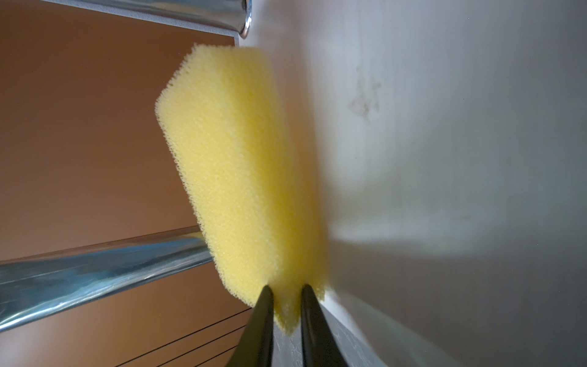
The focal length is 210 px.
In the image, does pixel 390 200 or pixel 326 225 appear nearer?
pixel 390 200

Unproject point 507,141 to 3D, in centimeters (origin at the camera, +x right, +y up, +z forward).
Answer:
(4.4, 0.7, 4.1)

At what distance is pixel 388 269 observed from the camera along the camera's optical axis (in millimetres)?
70

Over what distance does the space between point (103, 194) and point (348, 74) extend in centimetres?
45.2

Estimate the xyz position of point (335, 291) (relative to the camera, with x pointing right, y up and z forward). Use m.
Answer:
(0.023, -0.050, 0.098)

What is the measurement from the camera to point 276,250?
91 millimetres

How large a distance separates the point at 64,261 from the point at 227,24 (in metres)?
0.17

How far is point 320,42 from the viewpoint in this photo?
80 mm

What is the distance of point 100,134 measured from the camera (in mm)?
353

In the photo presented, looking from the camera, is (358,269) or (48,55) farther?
(48,55)

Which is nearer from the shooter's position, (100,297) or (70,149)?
(100,297)

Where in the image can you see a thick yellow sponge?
(238, 159)

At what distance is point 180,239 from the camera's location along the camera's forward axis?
140 millimetres

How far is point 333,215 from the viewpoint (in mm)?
93

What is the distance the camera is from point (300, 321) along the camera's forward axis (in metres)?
0.09

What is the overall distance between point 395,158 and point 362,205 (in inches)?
0.86

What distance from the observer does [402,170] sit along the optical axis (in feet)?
0.20
